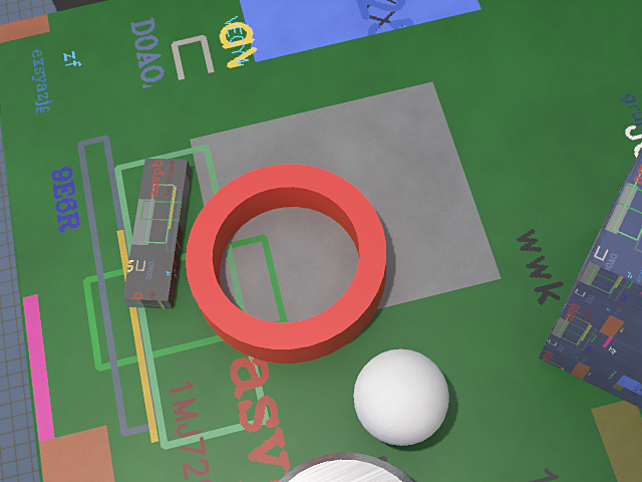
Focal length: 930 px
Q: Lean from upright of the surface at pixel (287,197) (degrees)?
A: 0 deg
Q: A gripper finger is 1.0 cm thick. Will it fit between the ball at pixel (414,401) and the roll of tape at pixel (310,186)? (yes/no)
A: yes
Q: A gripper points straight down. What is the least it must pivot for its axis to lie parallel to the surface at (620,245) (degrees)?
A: 90 deg
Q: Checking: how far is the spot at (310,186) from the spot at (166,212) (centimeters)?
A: 8.0 cm
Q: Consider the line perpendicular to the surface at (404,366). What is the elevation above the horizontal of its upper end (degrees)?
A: 65 deg
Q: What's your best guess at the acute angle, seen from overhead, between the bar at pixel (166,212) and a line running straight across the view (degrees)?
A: 86 deg
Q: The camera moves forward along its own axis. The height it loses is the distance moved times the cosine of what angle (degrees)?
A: 24 deg
